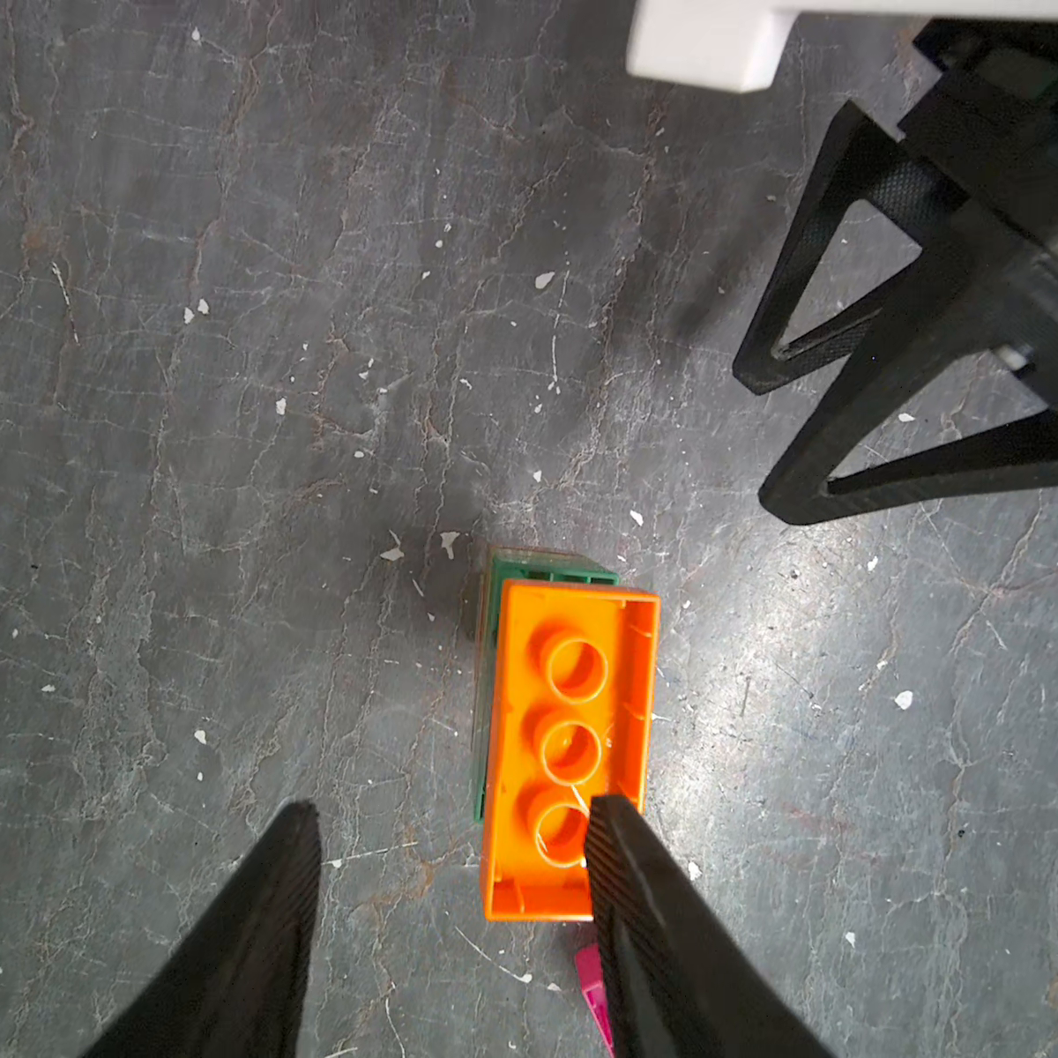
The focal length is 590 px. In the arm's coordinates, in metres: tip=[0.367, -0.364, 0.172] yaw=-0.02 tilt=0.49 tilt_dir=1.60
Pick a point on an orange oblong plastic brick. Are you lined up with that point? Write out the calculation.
Orange oblong plastic brick: pixel (577, 637)
Going straight down, the gripper lands at: (464, 640)
Gap right in the picture ≈ 0.024 m
Gap up in the picture ≈ 0.025 m
Picture right, in the arm's axes = (cos(yaw), sin(yaw)) = (cos(-0.02), sin(-0.02)) = (1.000, -0.020)
Picture up, in the arm's axes = (-sin(yaw), cos(yaw)) = (0.020, 1.000)
Move = gap right * picture right + gap up * picture up = 0.024 * (1.000, -0.020) + 0.025 * (0.020, 1.000) = (0.025, 0.025) m
New position = tip + move = (0.367, -0.364) + (0.025, 0.025) = (0.392, -0.339) m
Length of the move = sqrt(0.025^2 + 0.025^2) = 0.035 m
Lined up (within 0.02 m)? 0.035 >= 0.02, so no
